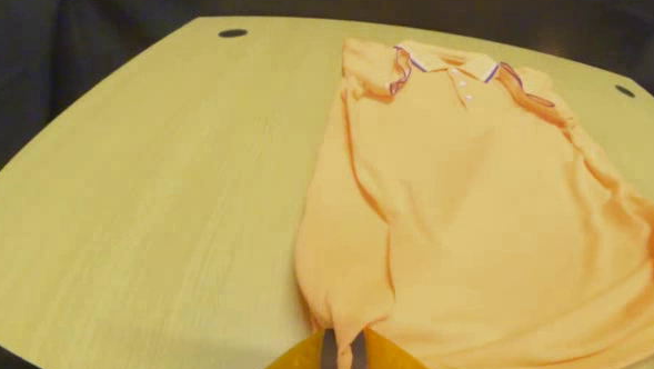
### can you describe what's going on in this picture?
an orange polo shirt is spread out on a pale wooden table, with its collar at the far end. two yellow-orange gripper fingers reach in from the bottom edge, right at the edge of the fabric. the background behind the table is dark.

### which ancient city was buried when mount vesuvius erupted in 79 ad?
pompeii

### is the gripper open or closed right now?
it's open a bit, with a gap between the two fingers and some fabric between them.

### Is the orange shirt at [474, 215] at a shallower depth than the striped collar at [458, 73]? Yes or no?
yes

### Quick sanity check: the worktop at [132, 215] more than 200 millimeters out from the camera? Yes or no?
yes

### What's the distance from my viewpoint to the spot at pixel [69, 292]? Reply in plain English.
That's 200 millimeters.

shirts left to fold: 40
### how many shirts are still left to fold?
40 shirts

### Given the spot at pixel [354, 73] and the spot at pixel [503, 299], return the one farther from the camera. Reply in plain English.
It would be the spot at pixel [354, 73].

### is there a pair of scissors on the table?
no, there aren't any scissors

